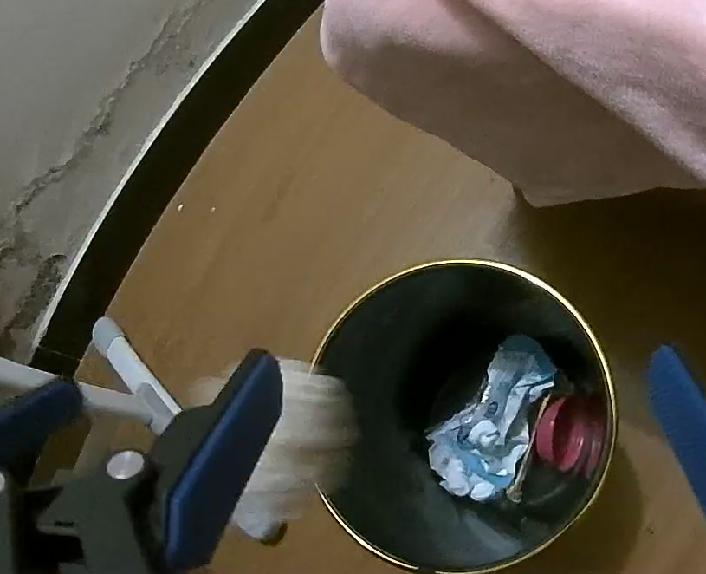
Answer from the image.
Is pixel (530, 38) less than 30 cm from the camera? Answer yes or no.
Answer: yes
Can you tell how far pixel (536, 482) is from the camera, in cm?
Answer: 51.1
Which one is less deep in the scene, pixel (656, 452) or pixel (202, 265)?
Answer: pixel (656, 452)
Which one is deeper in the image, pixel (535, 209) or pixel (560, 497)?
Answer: pixel (535, 209)
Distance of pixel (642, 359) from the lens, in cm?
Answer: 52.8
